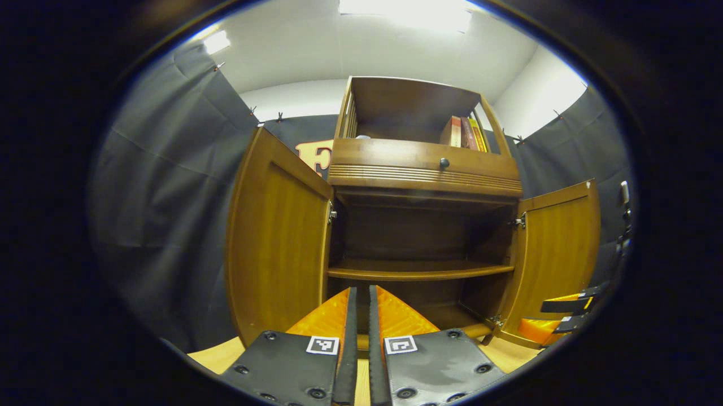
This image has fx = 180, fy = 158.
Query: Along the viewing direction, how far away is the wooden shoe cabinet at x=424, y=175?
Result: Around 419 millimeters.
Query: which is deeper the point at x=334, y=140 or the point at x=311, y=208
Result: Farther: the point at x=334, y=140
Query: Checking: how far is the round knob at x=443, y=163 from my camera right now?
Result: Looks like 407 millimeters.
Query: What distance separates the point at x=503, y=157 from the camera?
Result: About 413 millimeters.
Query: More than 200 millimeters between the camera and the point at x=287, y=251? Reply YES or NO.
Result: YES
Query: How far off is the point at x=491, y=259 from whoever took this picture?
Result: Approximately 493 millimeters.
